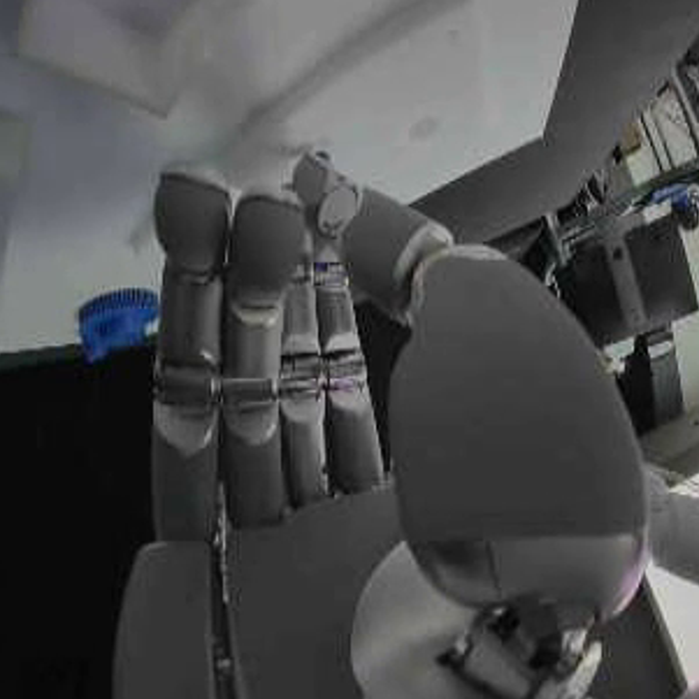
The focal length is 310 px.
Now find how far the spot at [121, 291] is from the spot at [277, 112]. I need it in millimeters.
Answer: Roughly 156 mm in a straight line.
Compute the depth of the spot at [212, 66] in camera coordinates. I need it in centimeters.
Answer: About 7.3 cm from the camera.
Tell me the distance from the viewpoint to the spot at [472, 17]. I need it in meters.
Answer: Roughly 0.079 m from the viewpoint.
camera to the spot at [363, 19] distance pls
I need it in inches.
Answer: 2.9 in, roughly.
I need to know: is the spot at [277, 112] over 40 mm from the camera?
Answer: yes
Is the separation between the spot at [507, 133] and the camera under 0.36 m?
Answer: yes
